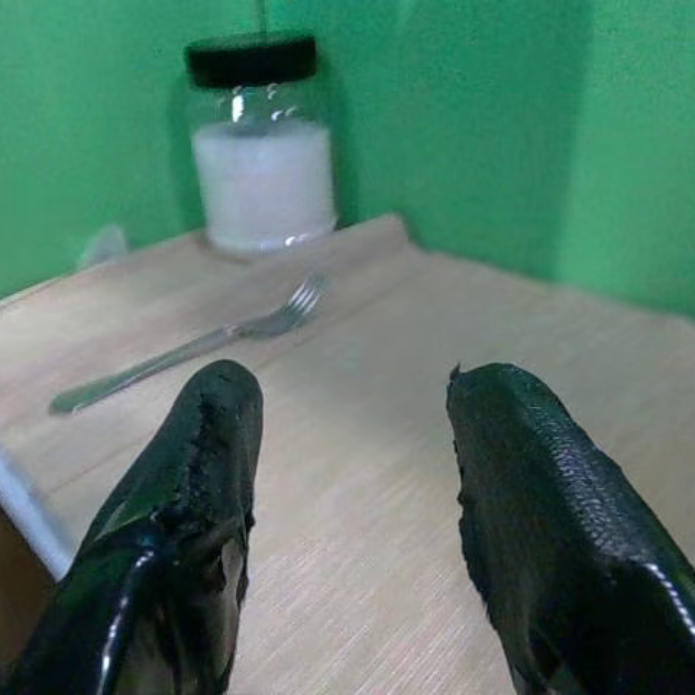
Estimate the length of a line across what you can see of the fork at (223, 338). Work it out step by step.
Real span: about 17.5 cm
Edge pixels: (65, 413), (323, 292)
Apparent span = sqrt((323 - 65)^2 + (413 - 292)^2) = 285 px
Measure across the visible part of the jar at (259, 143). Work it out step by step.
Real span: about 10.3 cm
Edge pixels: (192, 152), (329, 134)
Apparent span = sqrt((329 - 192)^2 + (152 - 134)^2) = 138 px
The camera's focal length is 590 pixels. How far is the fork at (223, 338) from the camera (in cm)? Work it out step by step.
Depth = focal length * real span / apparent span = 590 * 17.5 / 285 = 36.2 cm
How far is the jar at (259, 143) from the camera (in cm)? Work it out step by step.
Depth = focal length * real span / apparent span = 590 * 10.3 / 138 = 44.0 cm
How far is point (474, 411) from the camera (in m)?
0.09
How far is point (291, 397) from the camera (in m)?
0.31
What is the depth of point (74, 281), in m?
0.45
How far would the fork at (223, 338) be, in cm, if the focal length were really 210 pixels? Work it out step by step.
Depth = focal length * real span / apparent span = 210 * 17.5 / 285 = 12.9 cm
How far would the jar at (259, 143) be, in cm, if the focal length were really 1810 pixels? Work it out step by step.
Depth = focal length * real span / apparent span = 1810 * 10.3 / 138 = 135.1 cm
